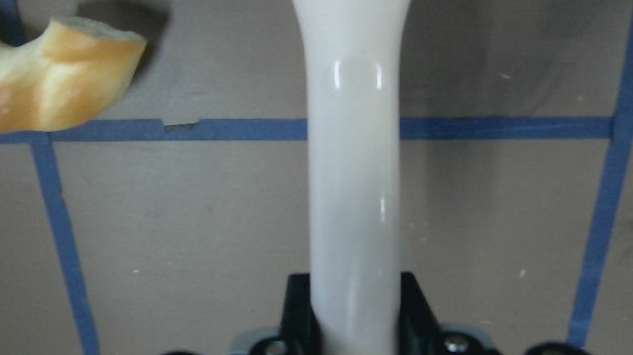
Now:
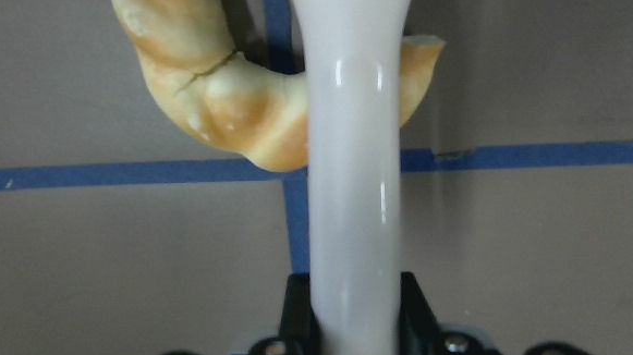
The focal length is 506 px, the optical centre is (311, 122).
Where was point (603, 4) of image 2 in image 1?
out of view
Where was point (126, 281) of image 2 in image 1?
out of view
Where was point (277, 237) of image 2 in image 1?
[32, 200]
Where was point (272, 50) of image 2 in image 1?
[2, 19]
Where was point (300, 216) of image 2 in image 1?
[50, 179]
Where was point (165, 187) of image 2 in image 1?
out of view
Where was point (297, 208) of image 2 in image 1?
[47, 172]
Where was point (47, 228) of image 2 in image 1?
out of view
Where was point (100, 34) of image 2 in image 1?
out of view
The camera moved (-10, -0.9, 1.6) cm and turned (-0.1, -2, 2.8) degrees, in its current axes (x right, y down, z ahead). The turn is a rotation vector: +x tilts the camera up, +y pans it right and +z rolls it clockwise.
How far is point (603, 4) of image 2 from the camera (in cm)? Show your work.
Same point in image 1: out of view, so can't triangulate
Estimated depth ≈ 17.0 cm
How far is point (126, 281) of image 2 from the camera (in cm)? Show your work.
Same point in image 1: out of view, so can't triangulate
Estimated depth ≈ 22.6 cm
